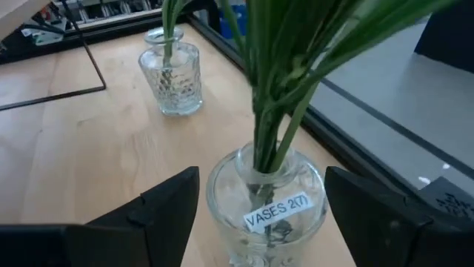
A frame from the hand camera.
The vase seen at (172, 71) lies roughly 8.6 in from the fingertips.
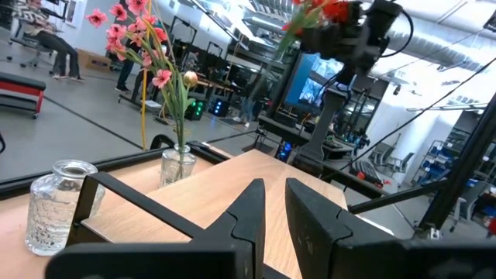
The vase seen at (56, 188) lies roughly 10.9 in from the fingertips.
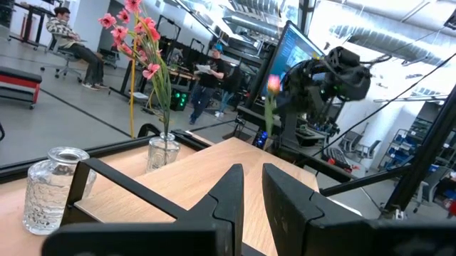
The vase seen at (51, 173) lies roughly 10.9 in from the fingertips.
